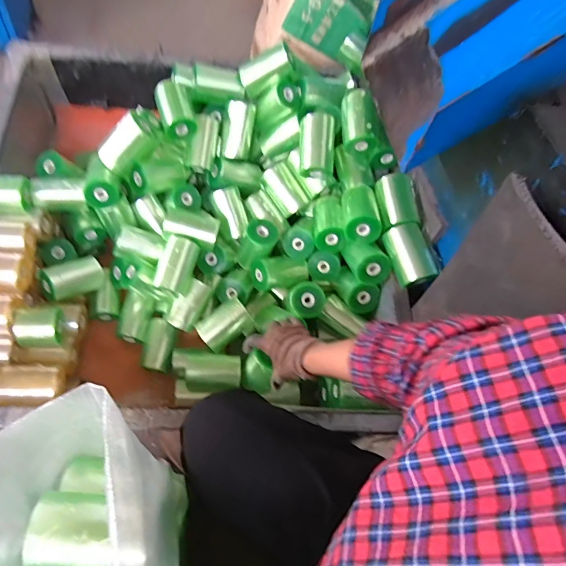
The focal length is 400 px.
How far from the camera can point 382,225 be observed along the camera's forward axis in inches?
30.66

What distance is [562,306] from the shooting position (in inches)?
17.72

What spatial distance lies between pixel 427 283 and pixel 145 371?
589mm

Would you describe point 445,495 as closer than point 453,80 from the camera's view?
Yes

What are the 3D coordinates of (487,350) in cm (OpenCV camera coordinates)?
(11.8, 4.0, 25.5)

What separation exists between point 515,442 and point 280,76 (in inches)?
32.00

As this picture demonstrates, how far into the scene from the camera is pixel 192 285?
2.527ft

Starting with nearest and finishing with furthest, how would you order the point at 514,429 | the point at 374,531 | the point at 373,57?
the point at 514,429 → the point at 374,531 → the point at 373,57

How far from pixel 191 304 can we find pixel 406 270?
1.332 ft

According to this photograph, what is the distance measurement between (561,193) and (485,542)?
0.460 m

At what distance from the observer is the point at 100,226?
820 mm

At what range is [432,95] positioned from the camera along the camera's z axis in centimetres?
70.2

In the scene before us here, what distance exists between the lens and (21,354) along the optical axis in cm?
66.6

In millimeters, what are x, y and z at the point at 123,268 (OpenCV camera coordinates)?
(-341, -32, 808)

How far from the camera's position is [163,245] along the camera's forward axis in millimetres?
816

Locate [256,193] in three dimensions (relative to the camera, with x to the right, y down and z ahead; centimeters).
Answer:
(-6.6, -20.1, 90.3)

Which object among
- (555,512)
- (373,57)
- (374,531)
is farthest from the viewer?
(373,57)

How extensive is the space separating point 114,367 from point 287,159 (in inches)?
23.79

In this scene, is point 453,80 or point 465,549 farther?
point 453,80

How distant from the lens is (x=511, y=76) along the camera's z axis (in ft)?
1.802

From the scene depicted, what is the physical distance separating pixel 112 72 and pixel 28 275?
54.0 cm

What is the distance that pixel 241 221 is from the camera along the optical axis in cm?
87.7

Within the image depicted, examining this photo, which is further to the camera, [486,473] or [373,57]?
[373,57]
